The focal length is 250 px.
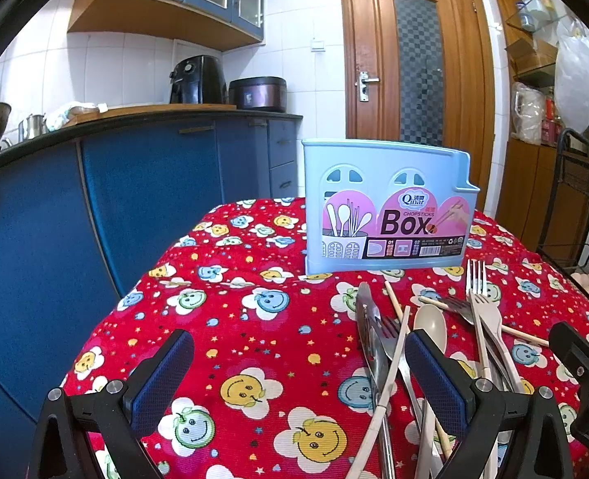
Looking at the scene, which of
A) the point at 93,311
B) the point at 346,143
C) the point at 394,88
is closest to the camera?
the point at 346,143

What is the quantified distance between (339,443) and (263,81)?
1339 millimetres

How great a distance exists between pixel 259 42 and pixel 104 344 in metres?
1.697

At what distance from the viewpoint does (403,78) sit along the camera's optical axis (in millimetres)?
1081

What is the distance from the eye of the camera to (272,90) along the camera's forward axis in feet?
3.665

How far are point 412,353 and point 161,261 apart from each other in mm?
333

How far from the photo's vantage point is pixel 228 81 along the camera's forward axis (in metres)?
1.406

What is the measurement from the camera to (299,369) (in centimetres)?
15.4

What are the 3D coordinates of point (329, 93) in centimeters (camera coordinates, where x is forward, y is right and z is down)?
(126.8, 19.2, -83.7)

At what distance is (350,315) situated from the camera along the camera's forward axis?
196 millimetres

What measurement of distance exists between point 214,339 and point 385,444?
14.3 cm

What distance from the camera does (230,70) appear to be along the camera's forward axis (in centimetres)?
136.5

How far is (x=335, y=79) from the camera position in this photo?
1222mm

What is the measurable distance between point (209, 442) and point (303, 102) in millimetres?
1546

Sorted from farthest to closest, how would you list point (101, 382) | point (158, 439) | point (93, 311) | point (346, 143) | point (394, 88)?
point (394, 88)
point (93, 311)
point (346, 143)
point (101, 382)
point (158, 439)

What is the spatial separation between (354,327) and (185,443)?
148 mm

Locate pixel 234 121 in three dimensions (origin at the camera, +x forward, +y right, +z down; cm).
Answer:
(82.2, -21.4, -42.2)

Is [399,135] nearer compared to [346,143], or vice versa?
[346,143]

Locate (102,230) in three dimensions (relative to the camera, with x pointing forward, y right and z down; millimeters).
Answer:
(419, -402, -27)

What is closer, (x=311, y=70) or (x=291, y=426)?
(x=291, y=426)

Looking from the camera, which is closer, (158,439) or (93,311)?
(158,439)

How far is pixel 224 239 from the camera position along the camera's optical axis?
1.194ft

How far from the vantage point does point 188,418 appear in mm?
113
